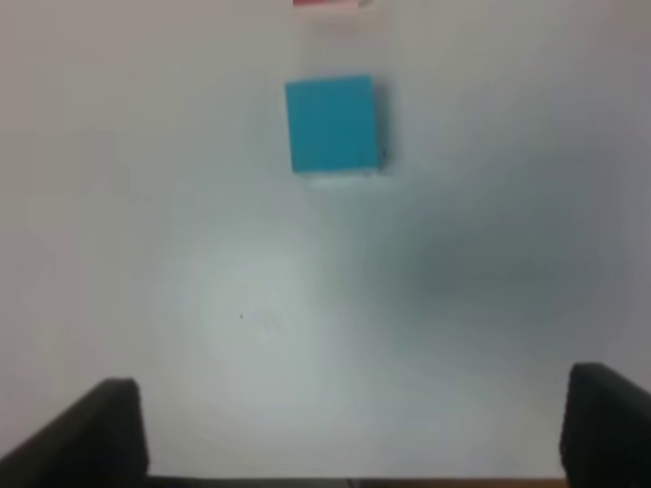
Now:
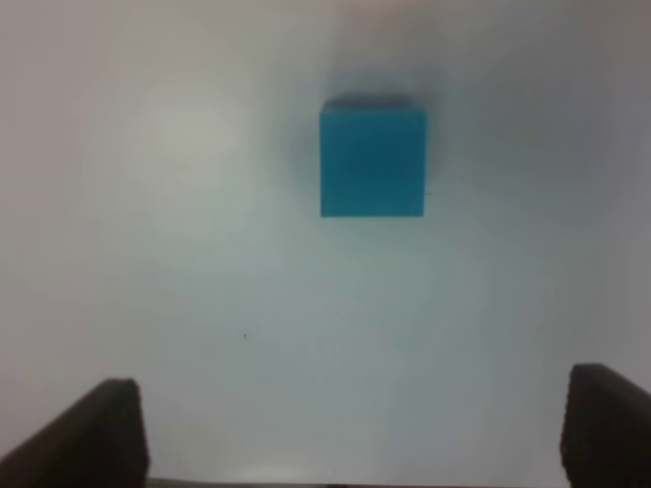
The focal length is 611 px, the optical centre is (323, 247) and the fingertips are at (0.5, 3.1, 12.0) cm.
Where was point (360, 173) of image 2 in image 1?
[321, 132]
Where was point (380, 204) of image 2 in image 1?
[340, 158]
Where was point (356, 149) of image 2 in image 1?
[316, 112]
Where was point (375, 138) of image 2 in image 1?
[331, 101]
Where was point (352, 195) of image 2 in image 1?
[315, 152]
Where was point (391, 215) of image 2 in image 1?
[349, 166]
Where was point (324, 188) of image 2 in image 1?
[293, 147]
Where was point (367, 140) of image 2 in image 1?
[325, 104]
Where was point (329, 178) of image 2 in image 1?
[295, 138]
